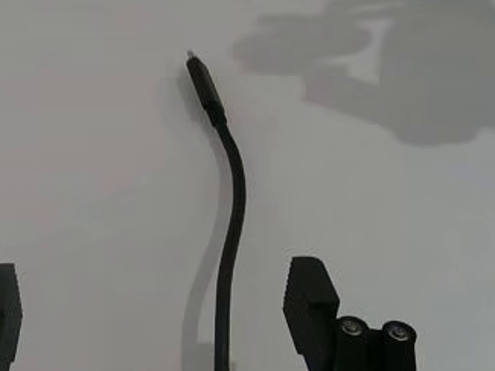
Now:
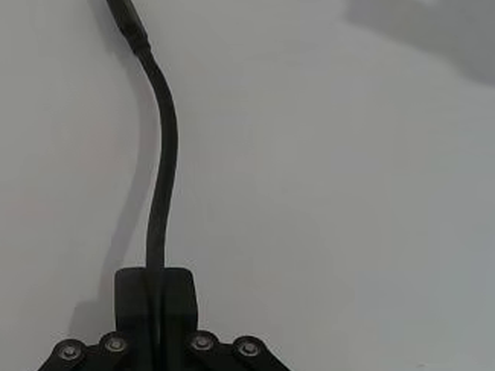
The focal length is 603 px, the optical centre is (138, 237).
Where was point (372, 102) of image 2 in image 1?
[326, 167]
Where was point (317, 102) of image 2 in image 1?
[280, 170]
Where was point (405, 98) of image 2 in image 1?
[354, 162]
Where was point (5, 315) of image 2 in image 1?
[26, 351]
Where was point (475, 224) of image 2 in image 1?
[416, 262]
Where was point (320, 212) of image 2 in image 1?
[283, 258]
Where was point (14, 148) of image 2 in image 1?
[32, 219]
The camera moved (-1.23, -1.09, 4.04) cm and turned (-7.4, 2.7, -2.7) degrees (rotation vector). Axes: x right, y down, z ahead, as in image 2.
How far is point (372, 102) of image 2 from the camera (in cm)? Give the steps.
Match in image 1: (326, 167)
Lens distortion: small
Corrected for the turn = (326, 167) rotated by (7.4, -2.7, 2.7) degrees = (304, 96)
Shift in x = 304 - 372 = -68 px
Pixels from centre = 304 - 138 = 166 px
Depth = (focal length × move right - pixels from centre × move ahead) / shift = (603 × (-1.23) - 166 × 4.04) / (-68) = (-741.69 - 670.64) / (-68) = -1412.33 / (-68) = 20.8 cm
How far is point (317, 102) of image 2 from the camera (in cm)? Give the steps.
Match in image 1: (280, 170)
Lens distortion: small
Corrected for the turn = (280, 170) rotated by (7.4, -2.7, 2.7) degrees = (258, 97)
Shift in x = 258 - 317 = -59 px
Pixels from centre = 258 - 138 = 120 px
Depth = (focal length × move right - pixels from centre × move ahead) / shift = (603 × (-1.23) - 120 × 4.04) / (-59) = (-741.69 - 484.8) / (-59) = -1226.49 / (-59) = 20.8 cm
